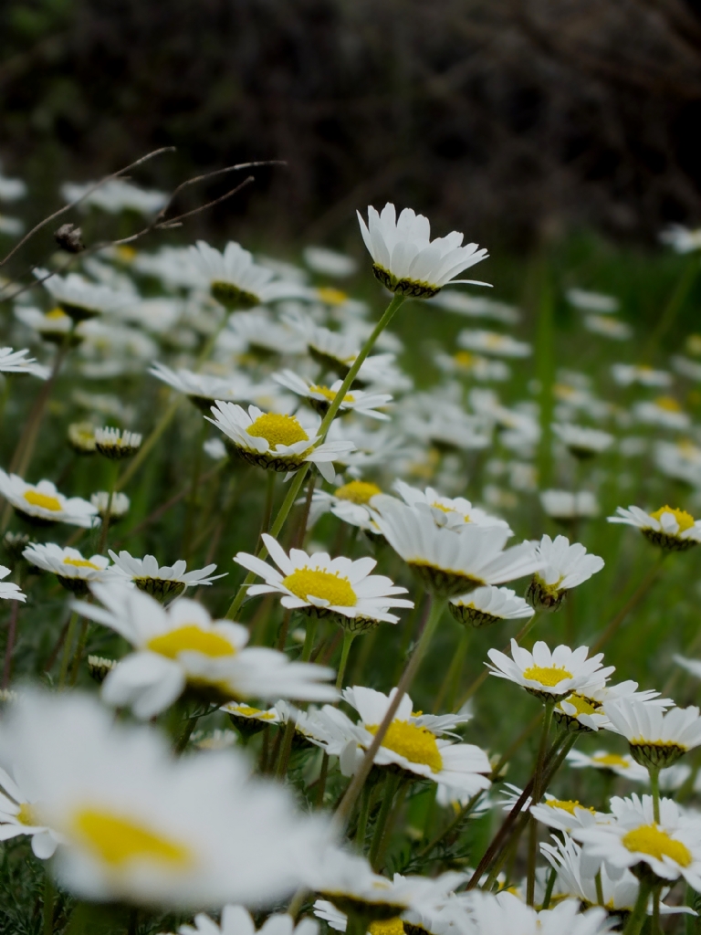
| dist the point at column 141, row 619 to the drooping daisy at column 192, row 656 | 1.2 centimetres. |
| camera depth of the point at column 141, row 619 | 25.3 centimetres. |
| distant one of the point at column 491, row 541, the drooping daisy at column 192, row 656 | The point at column 491, row 541. |
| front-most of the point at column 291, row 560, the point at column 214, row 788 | The point at column 214, row 788. |
